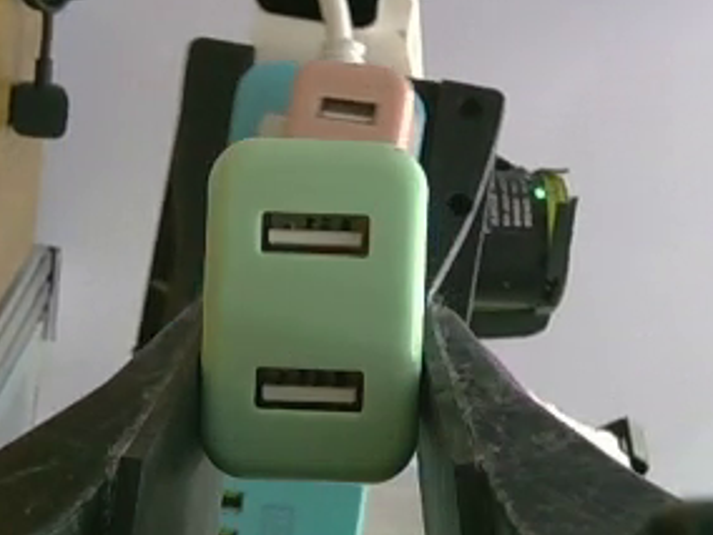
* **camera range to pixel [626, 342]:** 37.1in
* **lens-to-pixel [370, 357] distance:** 4.4in
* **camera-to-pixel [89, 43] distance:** 30.7in
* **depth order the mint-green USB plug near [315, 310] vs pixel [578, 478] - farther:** the mint-green USB plug near [315, 310]
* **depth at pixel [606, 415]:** 3.9in
